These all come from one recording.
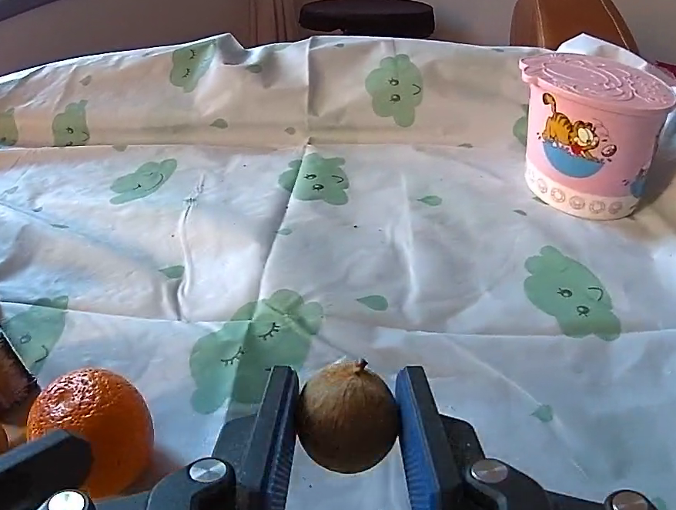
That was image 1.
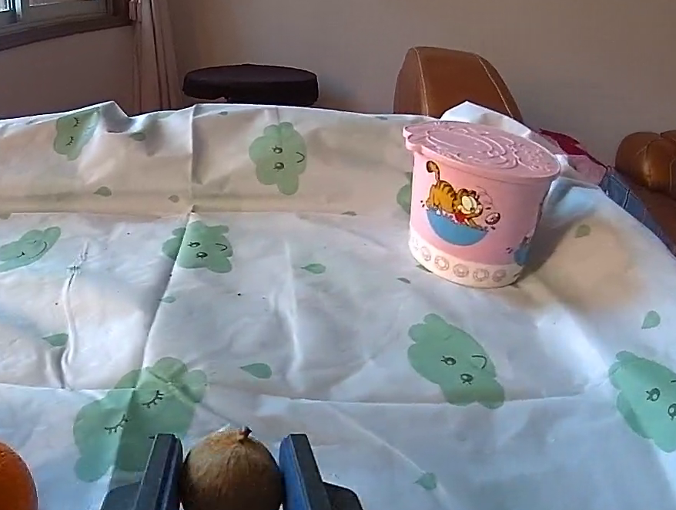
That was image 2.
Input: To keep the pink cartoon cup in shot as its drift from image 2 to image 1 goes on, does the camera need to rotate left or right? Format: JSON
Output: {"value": "right"}
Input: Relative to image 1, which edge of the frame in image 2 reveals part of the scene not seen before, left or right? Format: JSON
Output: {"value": "right"}
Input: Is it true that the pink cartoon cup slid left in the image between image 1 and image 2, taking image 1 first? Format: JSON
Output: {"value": "yes"}
